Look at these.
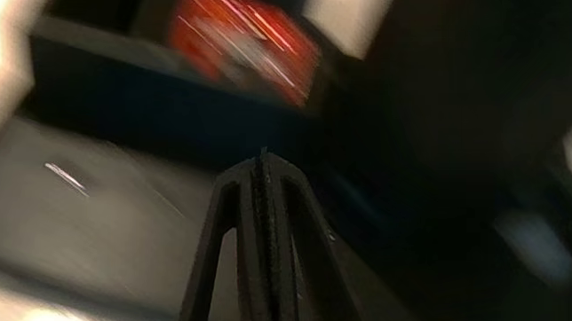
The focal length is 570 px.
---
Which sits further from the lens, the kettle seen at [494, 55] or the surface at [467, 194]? the surface at [467, 194]
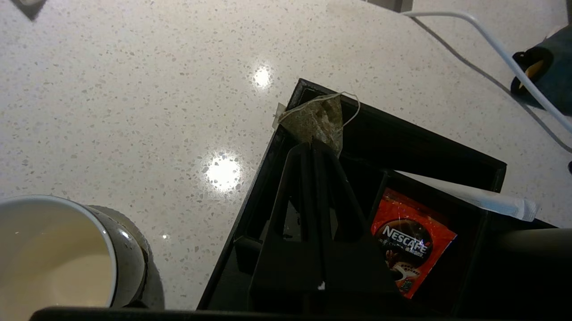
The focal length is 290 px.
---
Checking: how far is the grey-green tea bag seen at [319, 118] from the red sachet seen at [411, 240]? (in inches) approximately 4.7 inches
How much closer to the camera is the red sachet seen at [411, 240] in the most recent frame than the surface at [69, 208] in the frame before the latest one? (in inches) 2.7 inches
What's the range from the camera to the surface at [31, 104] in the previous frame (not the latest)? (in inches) approximately 12.4 inches
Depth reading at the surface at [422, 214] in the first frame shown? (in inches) approximately 11.7 inches
